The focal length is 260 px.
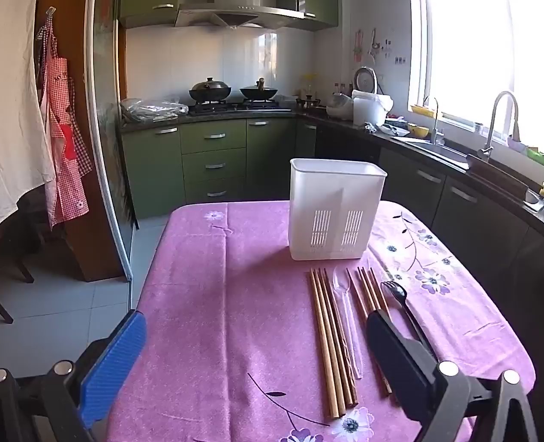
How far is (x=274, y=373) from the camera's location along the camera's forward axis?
25.6 cm

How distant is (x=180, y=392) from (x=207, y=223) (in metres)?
0.361

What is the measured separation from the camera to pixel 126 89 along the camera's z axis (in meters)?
1.735

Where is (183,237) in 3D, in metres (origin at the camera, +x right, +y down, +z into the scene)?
(-0.169, 0.031, 0.486)

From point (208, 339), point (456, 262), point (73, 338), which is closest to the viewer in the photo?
point (208, 339)

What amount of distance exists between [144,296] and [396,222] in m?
0.545

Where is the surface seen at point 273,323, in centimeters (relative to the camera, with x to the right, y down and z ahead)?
(0.3, 13.2, 32.1)

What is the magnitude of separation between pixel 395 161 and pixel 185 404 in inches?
48.50

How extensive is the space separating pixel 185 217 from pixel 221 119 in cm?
137.2

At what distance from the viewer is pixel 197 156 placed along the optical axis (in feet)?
5.830

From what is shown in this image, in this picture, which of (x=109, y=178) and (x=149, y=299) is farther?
(x=109, y=178)

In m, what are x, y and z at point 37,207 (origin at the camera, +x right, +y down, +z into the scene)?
(-1.738, -0.144, 1.392)

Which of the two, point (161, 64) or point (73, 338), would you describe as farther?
point (161, 64)

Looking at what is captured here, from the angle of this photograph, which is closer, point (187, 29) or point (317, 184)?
point (317, 184)

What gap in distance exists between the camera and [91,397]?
0.175 feet

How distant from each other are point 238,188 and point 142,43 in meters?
1.520

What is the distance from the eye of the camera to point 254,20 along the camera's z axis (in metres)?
1.726

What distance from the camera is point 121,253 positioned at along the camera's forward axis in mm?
1262

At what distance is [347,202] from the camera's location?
386 mm

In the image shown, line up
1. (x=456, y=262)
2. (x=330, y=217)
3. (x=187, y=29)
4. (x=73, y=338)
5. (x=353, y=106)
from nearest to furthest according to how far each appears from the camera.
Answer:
(x=330, y=217), (x=456, y=262), (x=73, y=338), (x=353, y=106), (x=187, y=29)

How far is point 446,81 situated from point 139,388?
2.048 metres

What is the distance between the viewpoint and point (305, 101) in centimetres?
210.6

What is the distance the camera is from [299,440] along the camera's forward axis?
0.186m
